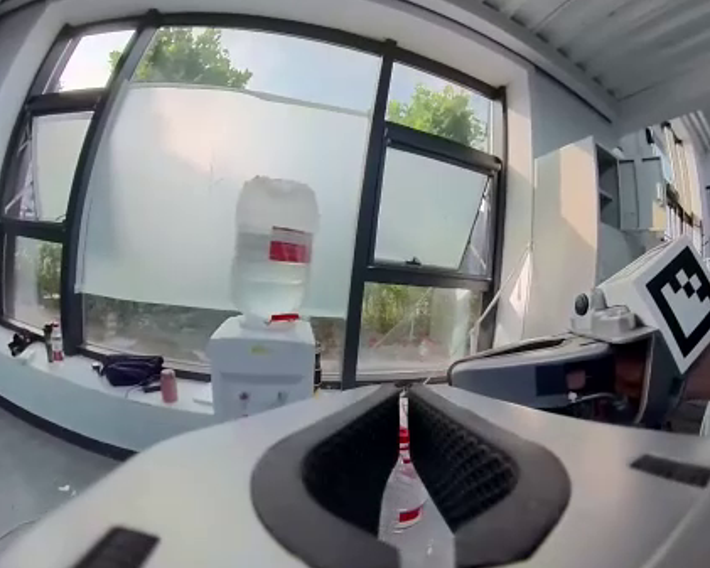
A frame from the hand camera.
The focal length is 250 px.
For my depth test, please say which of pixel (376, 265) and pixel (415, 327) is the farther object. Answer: Pixel (415, 327)
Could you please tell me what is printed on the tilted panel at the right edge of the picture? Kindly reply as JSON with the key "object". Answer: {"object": "black and white square marker"}
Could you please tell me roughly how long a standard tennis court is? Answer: A standard tennis court is about 23.8 metres (78 feet) long.
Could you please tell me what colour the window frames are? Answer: The window frames are dark grey, close to black.
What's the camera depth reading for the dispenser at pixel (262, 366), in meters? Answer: 0.73 m
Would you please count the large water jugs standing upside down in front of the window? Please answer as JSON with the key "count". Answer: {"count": 1}
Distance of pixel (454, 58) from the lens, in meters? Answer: 1.29 m
